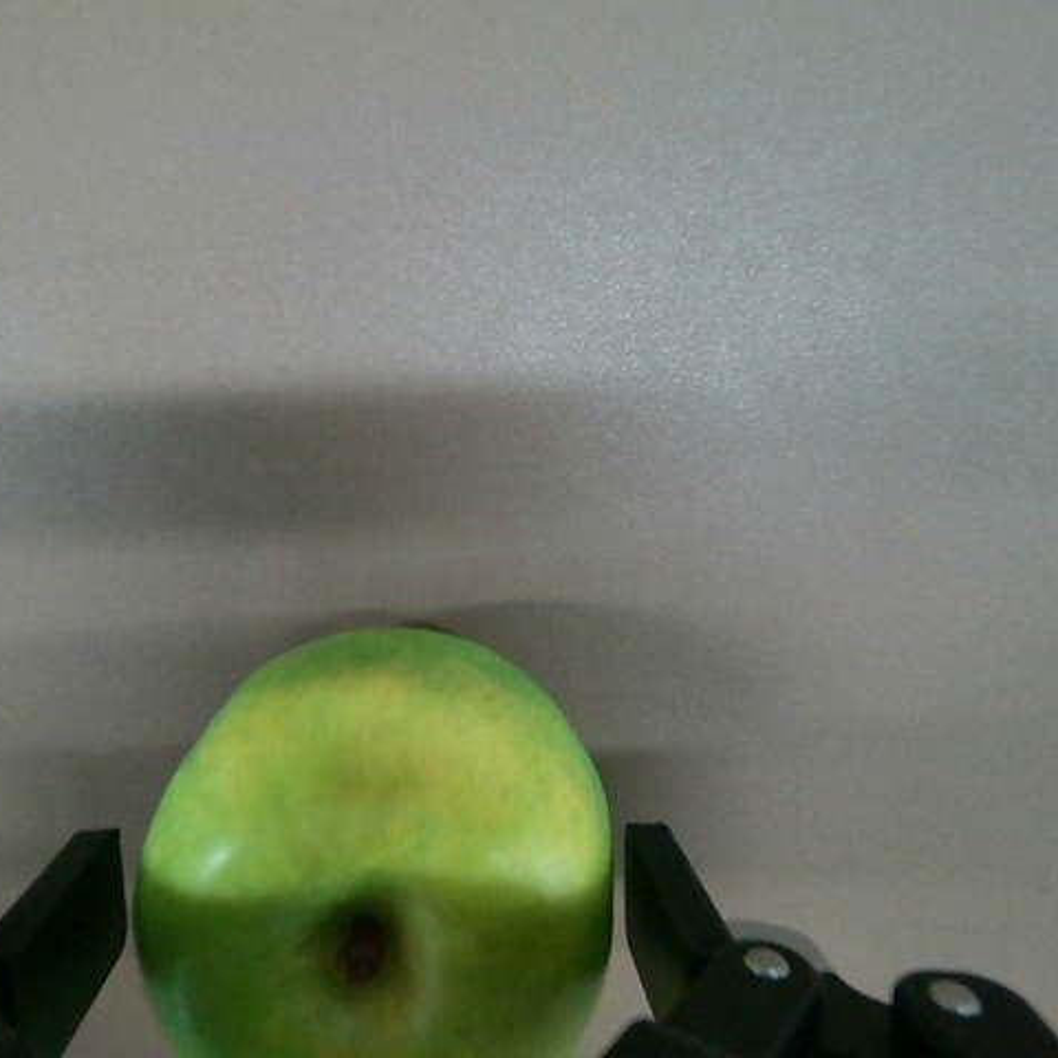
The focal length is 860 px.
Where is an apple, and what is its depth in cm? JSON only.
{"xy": [373, 880], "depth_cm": 11.8}
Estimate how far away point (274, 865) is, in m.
0.12
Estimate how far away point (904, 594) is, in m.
0.17
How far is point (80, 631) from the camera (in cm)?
18.1
